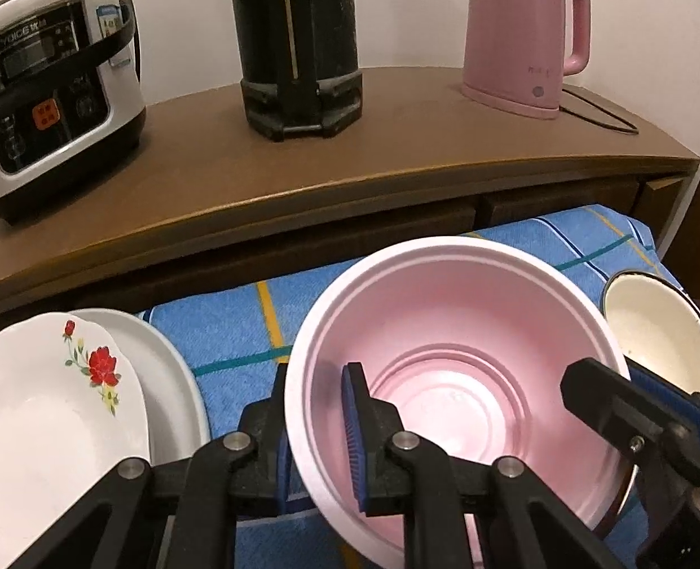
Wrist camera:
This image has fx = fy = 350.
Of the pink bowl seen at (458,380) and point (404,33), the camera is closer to the pink bowl seen at (458,380).
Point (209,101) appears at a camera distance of 39cm.
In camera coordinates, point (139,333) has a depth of 17cm.
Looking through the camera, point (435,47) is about 54cm away.
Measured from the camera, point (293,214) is 22cm away.
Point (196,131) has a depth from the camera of 30cm.
